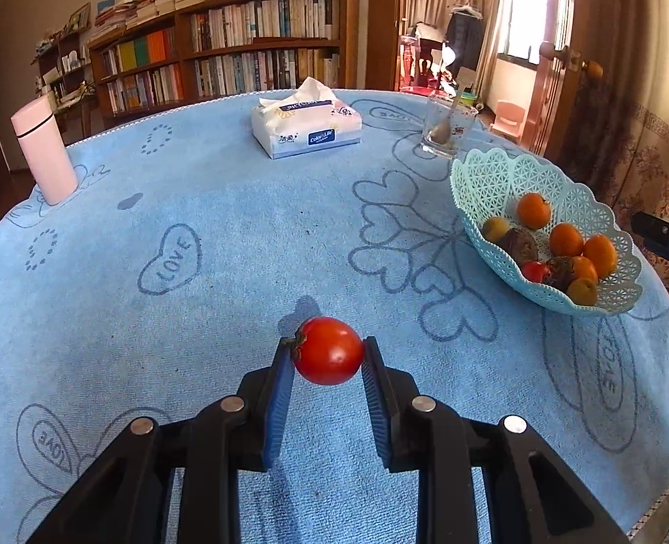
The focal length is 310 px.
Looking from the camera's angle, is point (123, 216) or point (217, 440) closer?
point (217, 440)

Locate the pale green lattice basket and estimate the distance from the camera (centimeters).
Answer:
(504, 174), 28.8 centimeters

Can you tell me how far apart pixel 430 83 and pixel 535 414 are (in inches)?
128.60

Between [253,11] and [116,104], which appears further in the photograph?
[116,104]

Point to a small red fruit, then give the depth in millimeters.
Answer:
(534, 271), 196 millimeters

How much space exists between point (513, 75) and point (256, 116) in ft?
13.07

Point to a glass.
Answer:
[447, 127]

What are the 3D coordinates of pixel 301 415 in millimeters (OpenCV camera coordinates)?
(-18, 81, 157)

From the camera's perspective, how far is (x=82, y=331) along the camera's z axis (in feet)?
0.57

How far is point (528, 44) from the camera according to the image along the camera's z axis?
2181mm

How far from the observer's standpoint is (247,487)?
126mm

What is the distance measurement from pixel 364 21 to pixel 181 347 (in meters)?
1.46

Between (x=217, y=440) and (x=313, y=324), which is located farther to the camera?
(x=313, y=324)

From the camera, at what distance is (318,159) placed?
34.5 cm

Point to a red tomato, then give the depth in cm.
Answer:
(328, 350), 10.6 cm

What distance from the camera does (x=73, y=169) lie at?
315mm

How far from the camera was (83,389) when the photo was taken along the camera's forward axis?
14.6 centimetres

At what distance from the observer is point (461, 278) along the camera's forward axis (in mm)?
229

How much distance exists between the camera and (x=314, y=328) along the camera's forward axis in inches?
4.38

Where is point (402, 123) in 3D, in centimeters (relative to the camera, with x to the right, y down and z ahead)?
(11.0, -23.8, 44.0)

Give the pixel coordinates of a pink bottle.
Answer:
(44, 149)

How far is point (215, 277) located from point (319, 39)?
1.21 meters

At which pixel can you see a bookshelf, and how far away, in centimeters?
(231, 50), 106.5 centimeters
